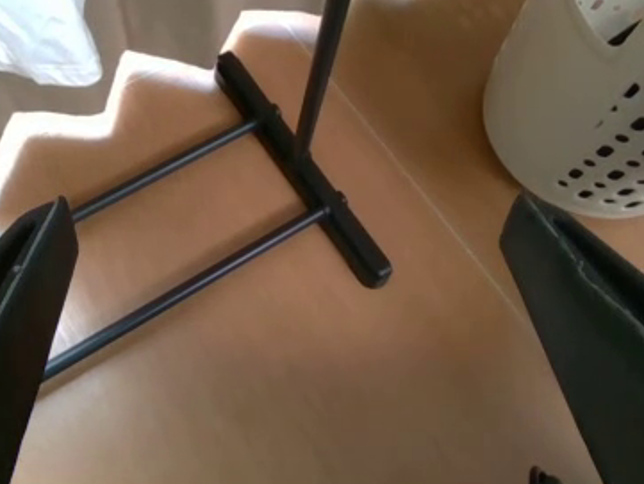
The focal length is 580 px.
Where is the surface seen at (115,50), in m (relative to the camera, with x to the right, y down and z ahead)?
(-0.291, -0.270, 0.791)

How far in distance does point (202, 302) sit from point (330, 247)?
19.0cm

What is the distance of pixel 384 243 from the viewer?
0.819 metres

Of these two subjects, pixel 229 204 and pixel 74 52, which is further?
pixel 229 204

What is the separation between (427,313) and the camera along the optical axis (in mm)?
791

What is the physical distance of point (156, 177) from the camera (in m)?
0.782

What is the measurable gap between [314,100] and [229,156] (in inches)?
8.18

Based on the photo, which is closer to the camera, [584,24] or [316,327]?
[584,24]

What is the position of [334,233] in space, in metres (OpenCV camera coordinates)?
(0.016, -0.012, 0.792)

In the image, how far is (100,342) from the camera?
0.692 metres

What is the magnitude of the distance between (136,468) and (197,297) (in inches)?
8.70

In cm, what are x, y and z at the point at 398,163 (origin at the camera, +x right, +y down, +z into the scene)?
(11.1, -11.5, 86.9)

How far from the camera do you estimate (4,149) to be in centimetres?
78.1

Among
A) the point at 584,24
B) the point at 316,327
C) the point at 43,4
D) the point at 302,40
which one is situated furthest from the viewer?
the point at 302,40

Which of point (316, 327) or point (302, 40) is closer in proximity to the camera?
point (316, 327)

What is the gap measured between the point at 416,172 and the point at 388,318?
226mm

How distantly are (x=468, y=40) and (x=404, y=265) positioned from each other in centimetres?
41.7

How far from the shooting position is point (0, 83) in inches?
27.33

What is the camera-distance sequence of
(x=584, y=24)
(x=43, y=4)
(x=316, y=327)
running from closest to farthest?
1. (x=43, y=4)
2. (x=584, y=24)
3. (x=316, y=327)

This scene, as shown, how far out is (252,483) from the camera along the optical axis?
68.1 centimetres

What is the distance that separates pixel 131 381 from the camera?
2.293 ft

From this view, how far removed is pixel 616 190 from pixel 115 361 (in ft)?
2.171

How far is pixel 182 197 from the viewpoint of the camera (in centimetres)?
79.8
